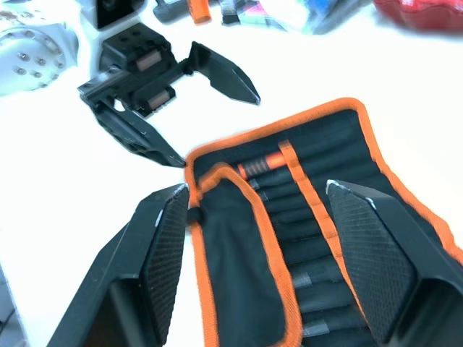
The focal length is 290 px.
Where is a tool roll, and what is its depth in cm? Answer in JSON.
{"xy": [280, 283], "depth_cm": 18.6}
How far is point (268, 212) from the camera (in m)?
0.221
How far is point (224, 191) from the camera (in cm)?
25.1
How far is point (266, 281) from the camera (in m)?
0.190
